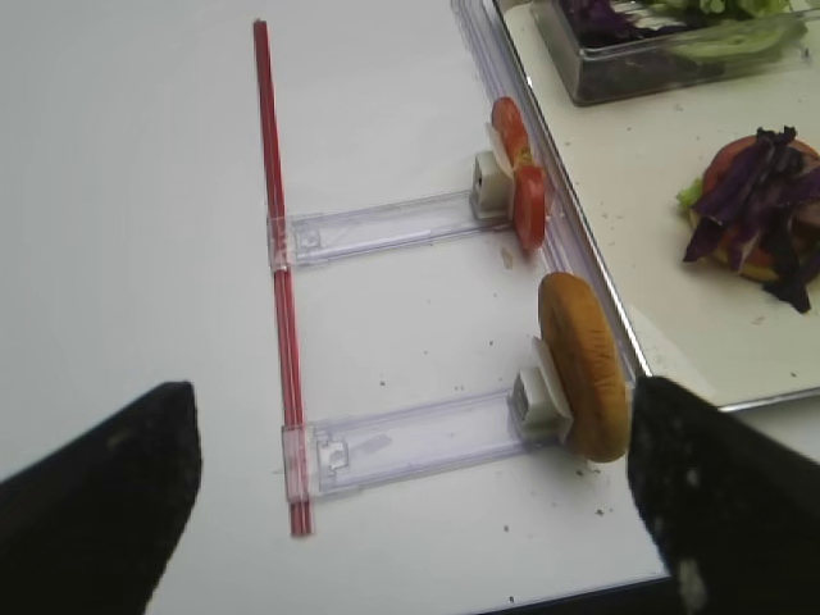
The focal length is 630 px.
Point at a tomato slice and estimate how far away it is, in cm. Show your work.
Position in the image: (533, 186)
Endpoints: (529, 249), (535, 166)
Size in the image = √((535 − 529)² + (249 − 166)²) = 83 px
Physical size ≈ 4.6 cm
Depth = focal length × physical size ÷ size in the image = 630 × 4.6 ÷ 83 = 34.9 cm
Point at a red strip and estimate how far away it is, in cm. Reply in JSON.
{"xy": [283, 285], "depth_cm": 38.5}
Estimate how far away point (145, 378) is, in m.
0.36
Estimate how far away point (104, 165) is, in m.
0.45
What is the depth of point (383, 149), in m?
0.44
